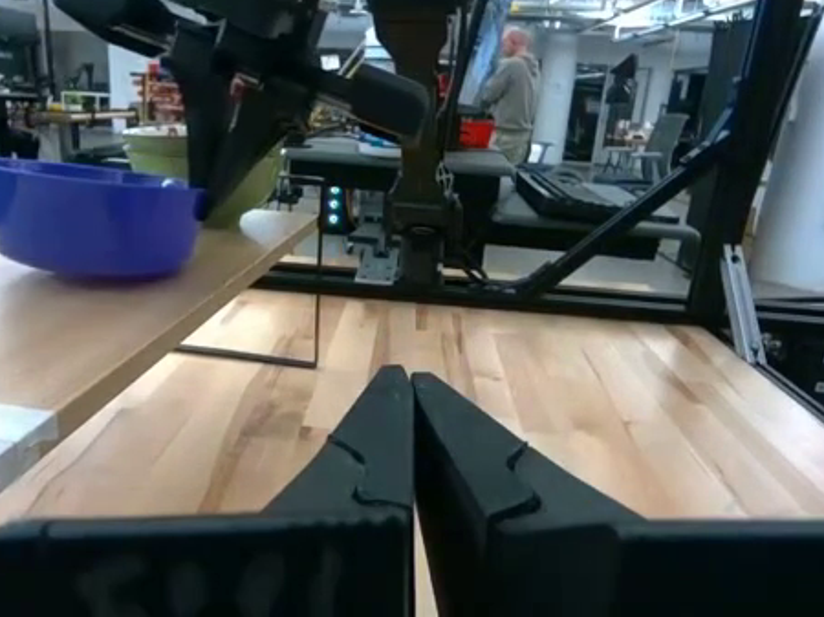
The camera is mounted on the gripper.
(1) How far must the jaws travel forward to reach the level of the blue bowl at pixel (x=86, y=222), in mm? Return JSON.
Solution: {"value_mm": 157}
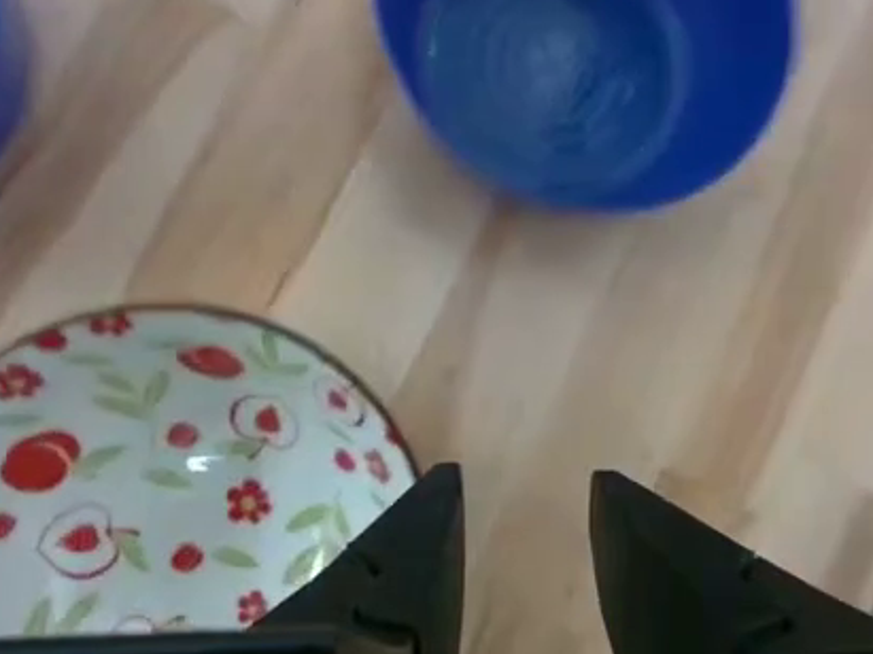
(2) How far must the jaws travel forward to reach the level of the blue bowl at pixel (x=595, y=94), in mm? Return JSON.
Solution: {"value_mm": 153}
